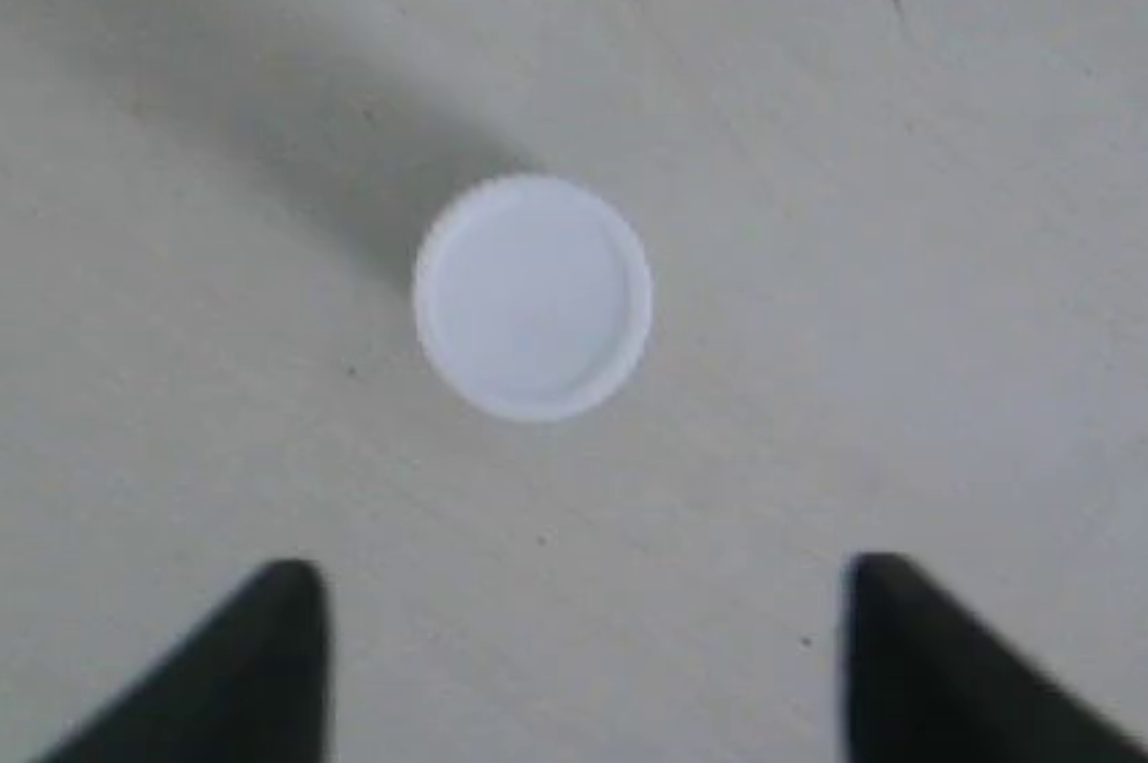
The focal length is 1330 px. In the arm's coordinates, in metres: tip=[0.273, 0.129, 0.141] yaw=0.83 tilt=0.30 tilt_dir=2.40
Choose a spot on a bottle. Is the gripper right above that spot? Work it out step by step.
Bottle: at (532, 296)
Spot straight below the gripper: (579, 414)
Error right in the picture: about -0.008 m
Error up in the picture: about 0.027 m
Picture right, in the arm's axes = (cos(yaw), sin(yaw)) = (cos(0.83), sin(0.83)) = (0.675, 0.738)
Picture up, in the arm's axes = (-sin(yaw), cos(yaw)) = (-0.738, 0.675)
Move = error right * picture right + error up * picture up = -0.008 * (0.675, 0.738) + 0.027 * (-0.738, 0.675) = (-0.025, 0.012) m
New position = tip + move = (0.273, 0.129) + (-0.025, 0.012) = (0.248, 0.141) m
Length of the move = sqrt((-0.025)^2 + 0.012^2) = 0.028 m
Lined up (within 0.02 m)? 0.028 >= 0.02, so no
